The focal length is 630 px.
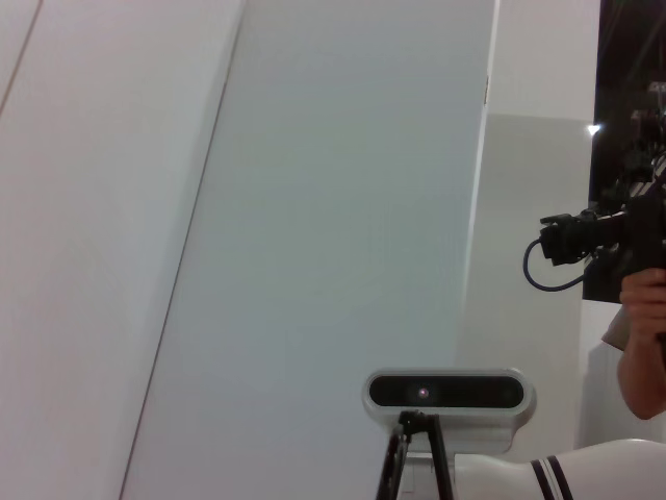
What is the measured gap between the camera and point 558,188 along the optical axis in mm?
1827

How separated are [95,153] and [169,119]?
16.4 centimetres

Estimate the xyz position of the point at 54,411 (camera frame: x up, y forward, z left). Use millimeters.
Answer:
(-164, 658, 279)

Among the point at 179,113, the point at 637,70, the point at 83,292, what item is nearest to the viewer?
the point at 83,292

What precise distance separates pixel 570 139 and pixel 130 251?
148.5 cm

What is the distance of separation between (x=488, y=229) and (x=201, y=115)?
3.699ft

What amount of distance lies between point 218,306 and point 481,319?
1.05 meters

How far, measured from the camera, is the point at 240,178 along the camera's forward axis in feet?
3.00

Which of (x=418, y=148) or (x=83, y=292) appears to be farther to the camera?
(x=418, y=148)

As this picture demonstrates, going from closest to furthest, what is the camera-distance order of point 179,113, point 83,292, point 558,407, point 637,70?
point 83,292 → point 179,113 → point 558,407 → point 637,70

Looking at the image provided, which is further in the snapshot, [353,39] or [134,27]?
[353,39]

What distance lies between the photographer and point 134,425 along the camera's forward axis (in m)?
0.84

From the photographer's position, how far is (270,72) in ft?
3.14

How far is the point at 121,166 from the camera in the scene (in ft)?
2.36

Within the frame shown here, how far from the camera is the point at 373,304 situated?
2.737 feet

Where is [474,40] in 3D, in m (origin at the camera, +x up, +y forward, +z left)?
(0.310, 0.930, -0.215)

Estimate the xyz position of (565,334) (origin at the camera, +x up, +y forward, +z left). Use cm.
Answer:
(-21.9, 170.1, -63.7)

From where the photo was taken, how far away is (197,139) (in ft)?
2.94

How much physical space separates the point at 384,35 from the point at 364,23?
0.127 feet

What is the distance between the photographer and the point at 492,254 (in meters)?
1.80

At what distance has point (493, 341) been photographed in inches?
67.75

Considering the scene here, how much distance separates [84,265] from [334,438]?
365 mm

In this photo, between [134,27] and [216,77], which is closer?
[134,27]
